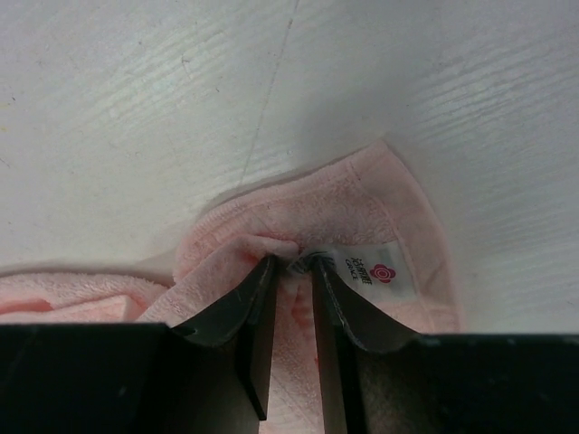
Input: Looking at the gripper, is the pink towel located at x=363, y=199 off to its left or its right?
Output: right
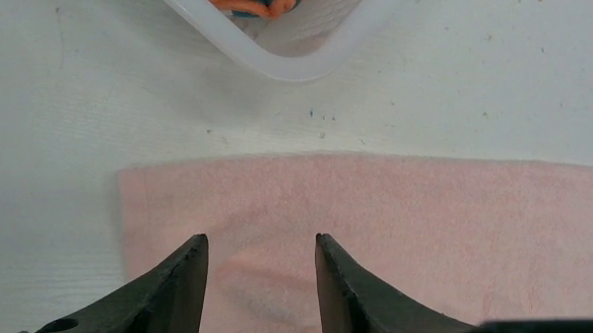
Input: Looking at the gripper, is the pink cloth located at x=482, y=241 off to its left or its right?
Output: right
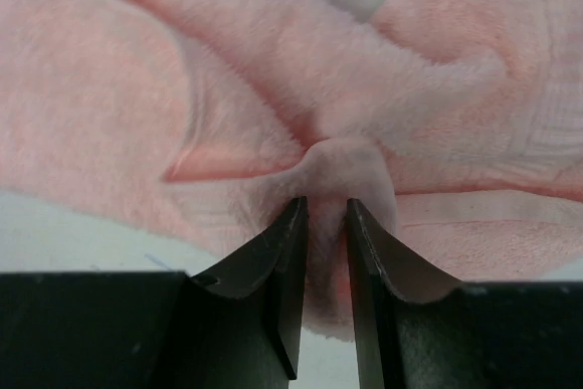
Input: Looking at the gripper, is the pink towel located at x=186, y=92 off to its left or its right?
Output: left
